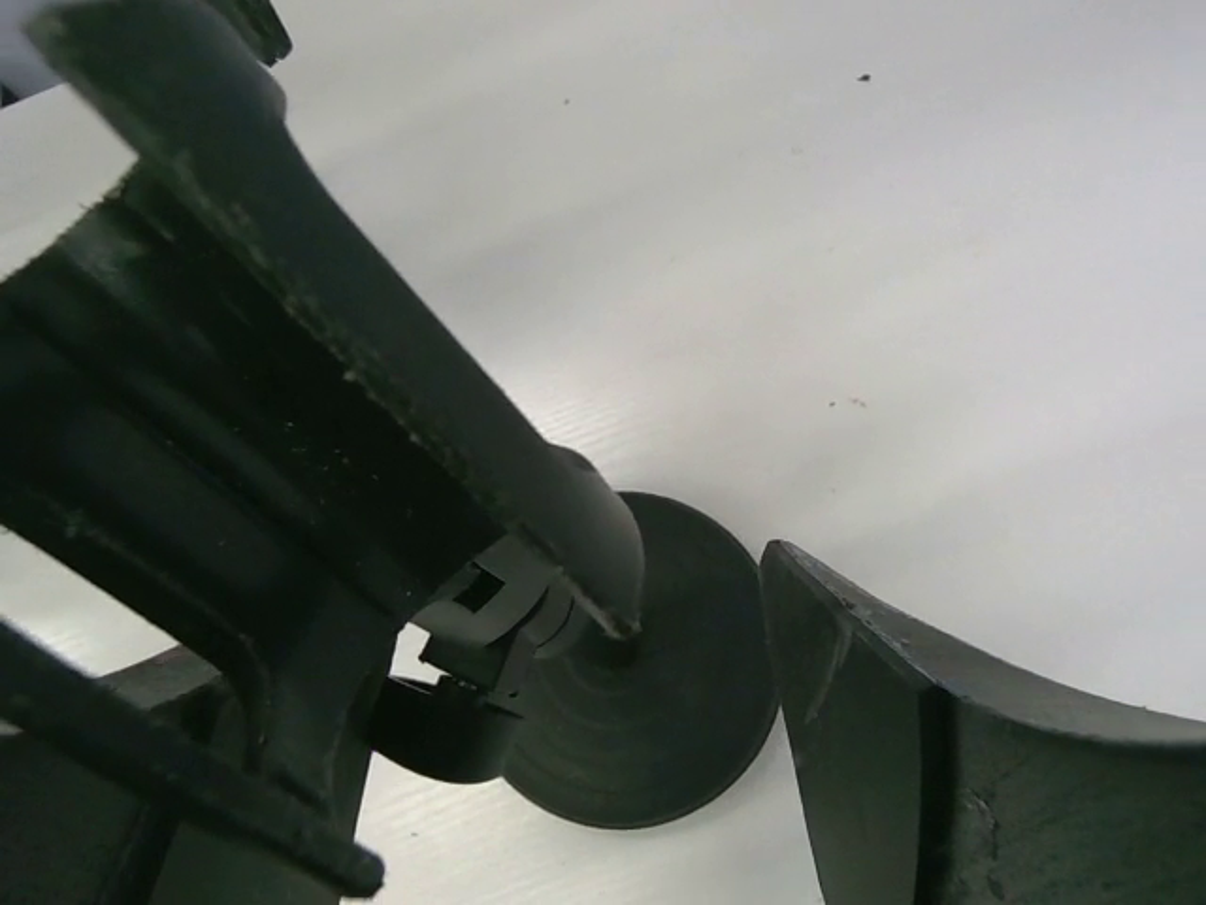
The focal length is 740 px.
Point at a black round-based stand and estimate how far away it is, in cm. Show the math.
Location: (647, 724)
Edges: (586, 824), (734, 538)
Apparent size = √((734 − 586)² + (824 − 538)²) = 322 px
True size ≈ 10.7 cm
Depth = focal length × true size ÷ apparent size = 740 × 10.7 ÷ 322 = 24.6 cm
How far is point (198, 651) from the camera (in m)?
0.08
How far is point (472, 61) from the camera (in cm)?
37.5
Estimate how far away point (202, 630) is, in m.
0.08
